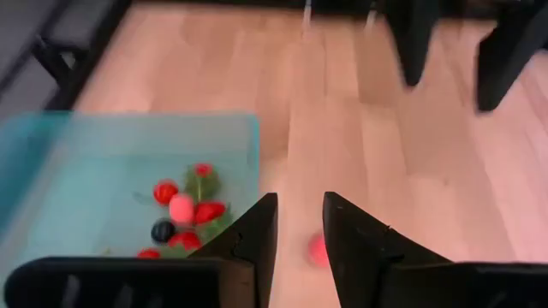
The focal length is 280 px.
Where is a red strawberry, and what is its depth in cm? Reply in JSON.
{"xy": [185, 239], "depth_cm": 25.6}
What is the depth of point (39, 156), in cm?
32.4
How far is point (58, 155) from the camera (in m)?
0.34
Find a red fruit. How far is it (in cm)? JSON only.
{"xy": [166, 189], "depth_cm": 29.0}
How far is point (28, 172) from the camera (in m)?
0.31
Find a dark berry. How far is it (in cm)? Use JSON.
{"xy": [163, 232], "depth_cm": 26.6}
